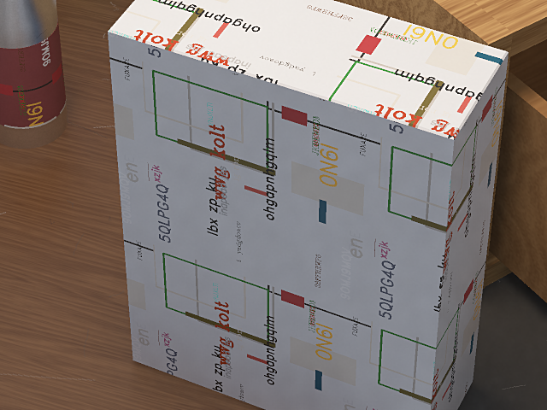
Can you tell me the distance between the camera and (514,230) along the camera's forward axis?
964 mm

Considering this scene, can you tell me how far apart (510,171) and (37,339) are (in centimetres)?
25.1

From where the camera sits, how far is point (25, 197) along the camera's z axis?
1.043 m

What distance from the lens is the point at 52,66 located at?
3.422 ft

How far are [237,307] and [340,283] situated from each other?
0.213 feet

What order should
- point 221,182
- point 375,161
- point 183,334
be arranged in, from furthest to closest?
point 183,334
point 221,182
point 375,161

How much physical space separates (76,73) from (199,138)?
0.304 meters

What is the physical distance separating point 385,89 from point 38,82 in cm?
31.0

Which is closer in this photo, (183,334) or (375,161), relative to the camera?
(375,161)

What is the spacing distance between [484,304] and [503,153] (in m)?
0.089

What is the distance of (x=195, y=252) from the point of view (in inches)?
34.69

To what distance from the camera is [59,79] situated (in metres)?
1.056

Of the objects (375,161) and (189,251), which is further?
(189,251)

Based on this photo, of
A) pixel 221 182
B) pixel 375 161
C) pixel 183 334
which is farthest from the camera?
pixel 183 334

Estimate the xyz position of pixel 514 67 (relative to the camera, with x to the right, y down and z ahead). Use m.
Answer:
(0.137, -0.078, 1.095)

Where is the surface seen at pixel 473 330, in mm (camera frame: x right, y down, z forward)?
(95, 60, 913)

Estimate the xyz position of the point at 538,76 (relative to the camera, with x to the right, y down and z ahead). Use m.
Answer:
(0.150, -0.073, 1.089)

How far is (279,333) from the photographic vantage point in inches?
35.12

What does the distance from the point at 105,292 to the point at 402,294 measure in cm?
21.1

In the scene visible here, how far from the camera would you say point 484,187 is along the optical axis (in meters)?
0.839

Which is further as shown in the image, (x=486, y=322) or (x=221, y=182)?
(x=486, y=322)

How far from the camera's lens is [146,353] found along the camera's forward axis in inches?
37.35

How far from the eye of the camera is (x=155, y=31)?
0.811 metres
